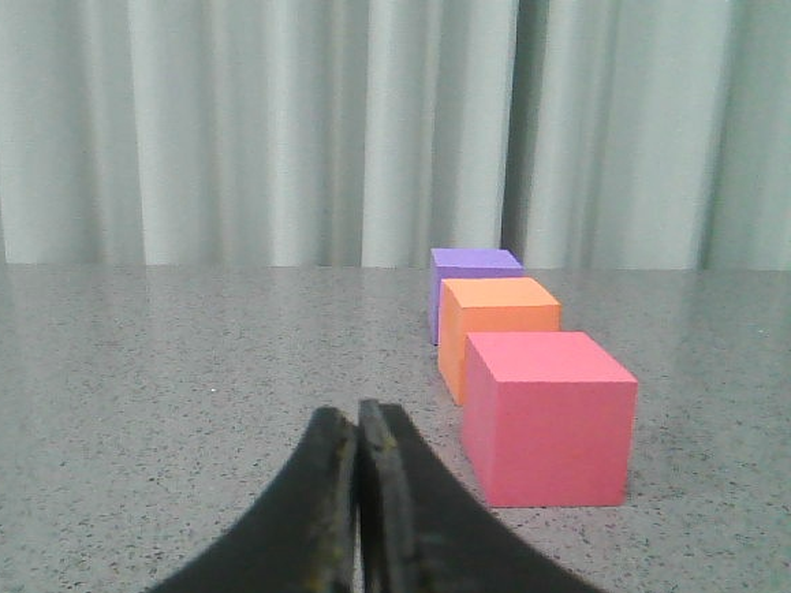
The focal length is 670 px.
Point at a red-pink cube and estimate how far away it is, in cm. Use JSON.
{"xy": [549, 409], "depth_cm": 28.4}
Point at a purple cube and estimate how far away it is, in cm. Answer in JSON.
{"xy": [450, 263], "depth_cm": 48.4}
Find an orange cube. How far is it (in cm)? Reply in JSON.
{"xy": [488, 304], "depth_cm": 38.1}
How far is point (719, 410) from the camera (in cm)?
39.1
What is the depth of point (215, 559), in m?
0.070
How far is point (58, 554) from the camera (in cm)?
26.4
